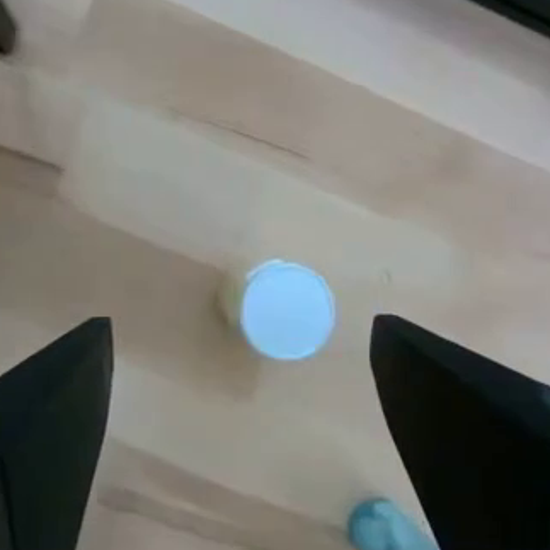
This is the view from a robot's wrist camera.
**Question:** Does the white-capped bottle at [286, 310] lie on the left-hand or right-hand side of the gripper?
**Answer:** right

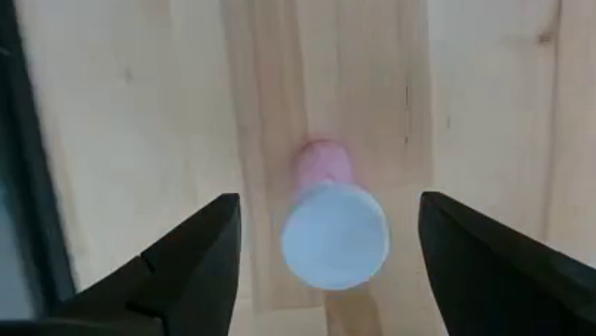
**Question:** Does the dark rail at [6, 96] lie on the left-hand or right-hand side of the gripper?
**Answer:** left

